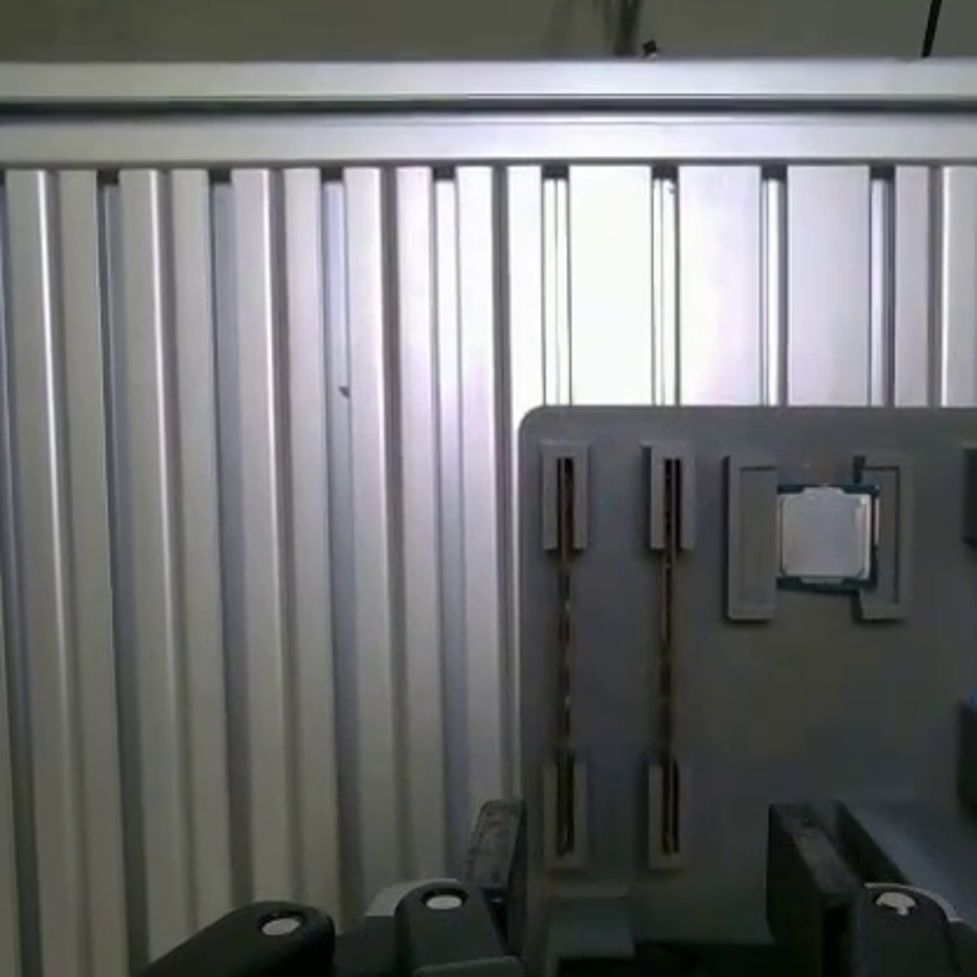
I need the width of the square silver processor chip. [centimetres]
3.1 cm
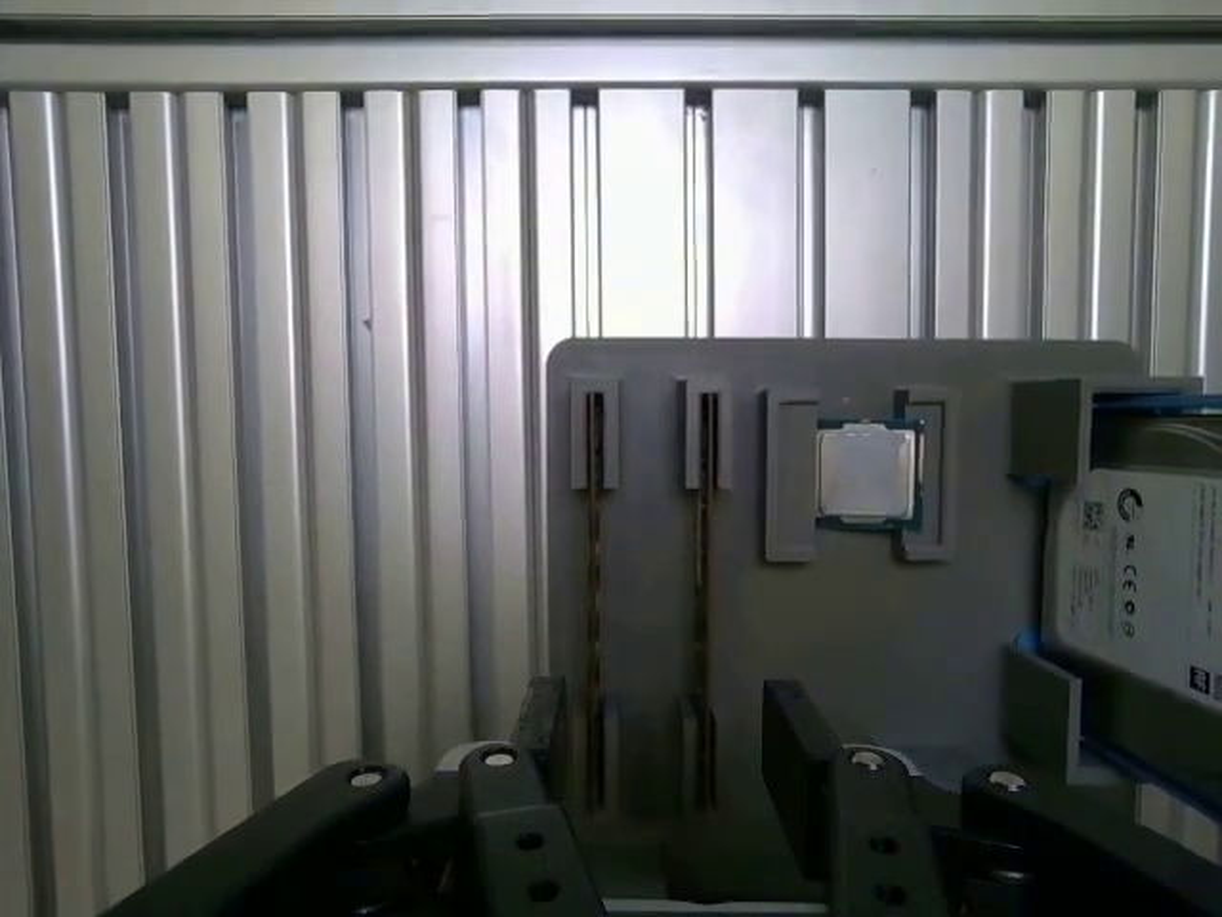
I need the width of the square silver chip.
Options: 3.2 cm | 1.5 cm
3.2 cm
